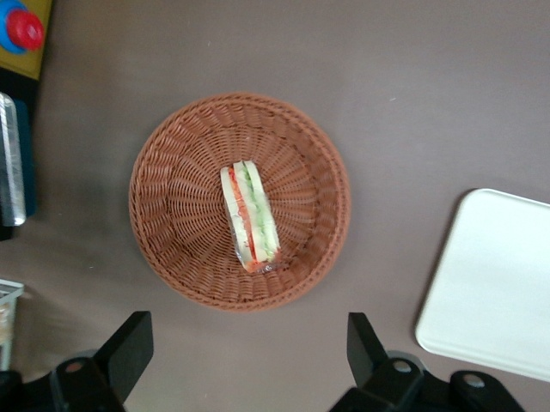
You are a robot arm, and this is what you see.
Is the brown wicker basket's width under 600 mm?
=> yes
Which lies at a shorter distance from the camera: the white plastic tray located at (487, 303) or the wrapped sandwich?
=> the wrapped sandwich
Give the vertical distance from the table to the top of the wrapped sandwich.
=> 109 mm
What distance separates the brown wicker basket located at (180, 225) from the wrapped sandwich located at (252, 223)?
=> 143 mm
